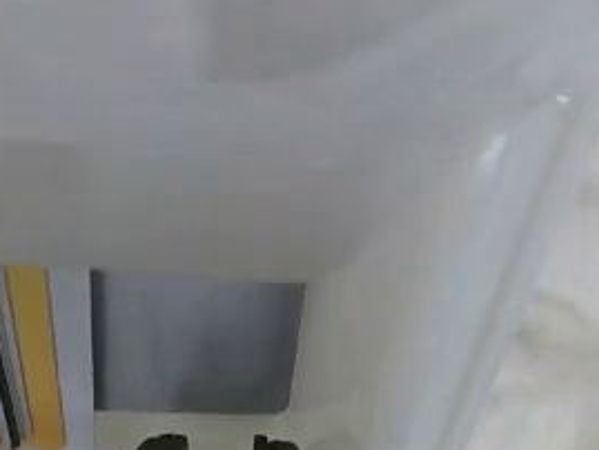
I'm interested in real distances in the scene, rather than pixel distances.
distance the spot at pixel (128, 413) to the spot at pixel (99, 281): 3.5 cm.
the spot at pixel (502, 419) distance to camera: 17.9 cm.
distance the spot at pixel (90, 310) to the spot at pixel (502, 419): 8.7 cm.
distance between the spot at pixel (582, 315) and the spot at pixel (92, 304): 9.0 cm.
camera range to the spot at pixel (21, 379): 15.7 cm.
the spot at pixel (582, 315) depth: 16.2 cm.
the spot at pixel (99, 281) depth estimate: 15.3 cm.
